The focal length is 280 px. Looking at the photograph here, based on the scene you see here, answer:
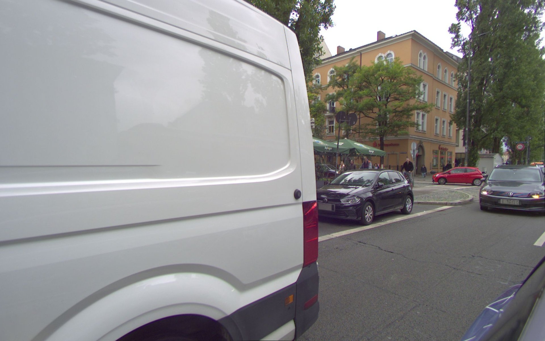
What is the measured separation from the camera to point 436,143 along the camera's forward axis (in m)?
39.6

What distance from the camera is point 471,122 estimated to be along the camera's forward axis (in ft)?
97.6

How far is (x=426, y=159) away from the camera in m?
37.1

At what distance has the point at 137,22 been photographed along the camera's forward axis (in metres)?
1.11

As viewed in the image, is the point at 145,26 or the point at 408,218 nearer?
the point at 145,26

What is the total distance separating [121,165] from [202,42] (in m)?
0.59

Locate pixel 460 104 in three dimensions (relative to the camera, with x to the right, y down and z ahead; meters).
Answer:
(21.18, -6.67, 31.12)

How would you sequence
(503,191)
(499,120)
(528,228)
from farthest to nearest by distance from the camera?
(499,120)
(503,191)
(528,228)

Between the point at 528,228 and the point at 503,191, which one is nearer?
the point at 528,228

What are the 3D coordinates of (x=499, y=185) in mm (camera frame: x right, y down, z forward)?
(7763, 595, 9471)

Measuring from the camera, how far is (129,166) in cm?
103

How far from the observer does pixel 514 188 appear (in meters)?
9.16

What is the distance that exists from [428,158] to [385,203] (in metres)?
35.0

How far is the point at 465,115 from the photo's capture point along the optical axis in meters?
30.3

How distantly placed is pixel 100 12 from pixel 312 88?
1380mm

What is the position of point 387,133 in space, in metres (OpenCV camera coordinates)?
(13.67, -3.70, 32.35)

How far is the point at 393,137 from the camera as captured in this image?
1405 inches

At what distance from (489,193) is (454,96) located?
4171 cm

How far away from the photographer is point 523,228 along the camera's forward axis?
22.9 ft

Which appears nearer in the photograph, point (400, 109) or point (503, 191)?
point (503, 191)

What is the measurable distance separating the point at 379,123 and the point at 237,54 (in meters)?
36.1

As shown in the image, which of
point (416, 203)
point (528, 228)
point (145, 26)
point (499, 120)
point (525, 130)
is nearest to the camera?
point (145, 26)

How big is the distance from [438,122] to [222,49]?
46607mm
